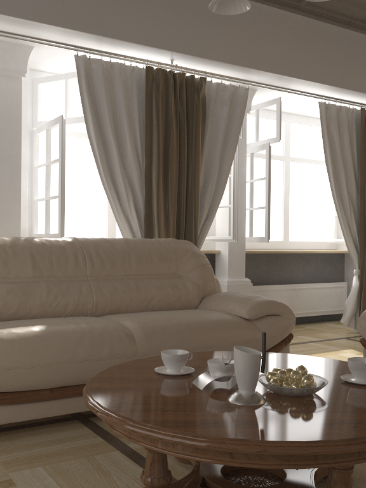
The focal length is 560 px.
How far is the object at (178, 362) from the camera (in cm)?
209.3
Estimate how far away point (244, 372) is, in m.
1.670
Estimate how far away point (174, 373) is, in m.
2.083
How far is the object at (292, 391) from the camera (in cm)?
183.6
